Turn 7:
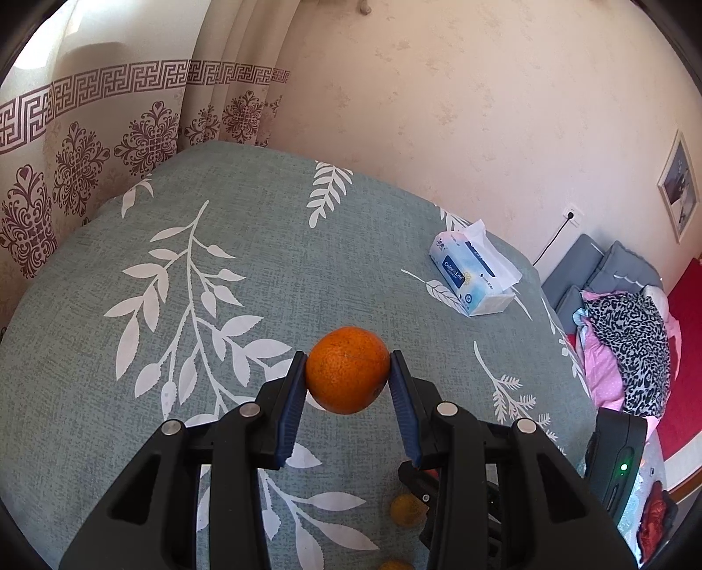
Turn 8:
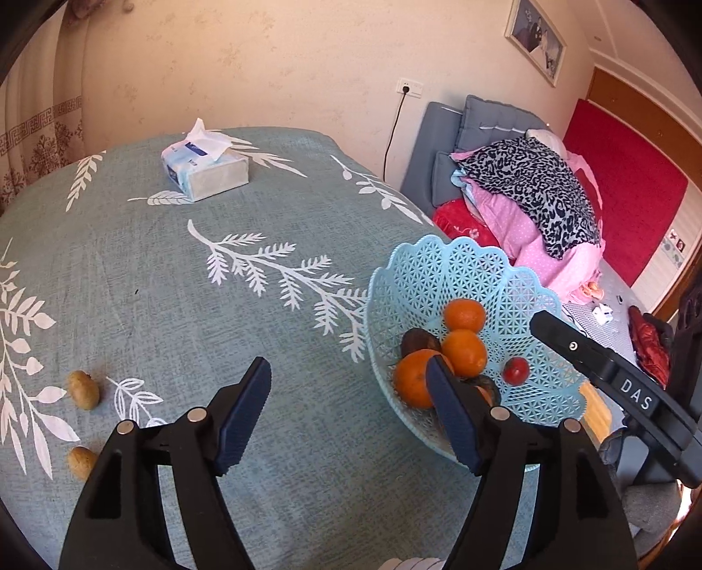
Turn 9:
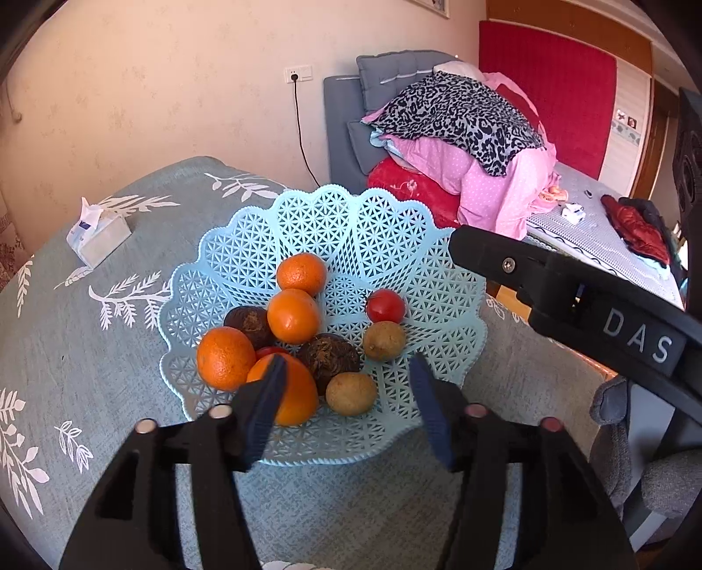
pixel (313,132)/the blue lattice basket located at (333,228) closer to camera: blue lattice basket located at (333,228)
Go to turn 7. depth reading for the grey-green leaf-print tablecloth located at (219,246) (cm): 25.7
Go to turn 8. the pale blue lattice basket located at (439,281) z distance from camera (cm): 25.4
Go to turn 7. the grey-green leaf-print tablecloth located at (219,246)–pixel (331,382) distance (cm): 21.7
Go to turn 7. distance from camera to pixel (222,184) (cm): 32.7
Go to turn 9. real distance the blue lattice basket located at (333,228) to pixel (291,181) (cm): 136.3
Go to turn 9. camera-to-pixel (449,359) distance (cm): 13.8
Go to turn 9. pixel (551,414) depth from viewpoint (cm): 13.1
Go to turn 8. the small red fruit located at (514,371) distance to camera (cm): 19.7
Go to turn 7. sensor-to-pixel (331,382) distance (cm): 10.1
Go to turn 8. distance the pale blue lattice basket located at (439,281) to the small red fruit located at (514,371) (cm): 11.3
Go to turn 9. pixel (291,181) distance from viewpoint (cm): 143.9
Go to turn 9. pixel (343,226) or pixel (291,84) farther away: pixel (291,84)
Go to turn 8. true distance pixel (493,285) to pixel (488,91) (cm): 190.1
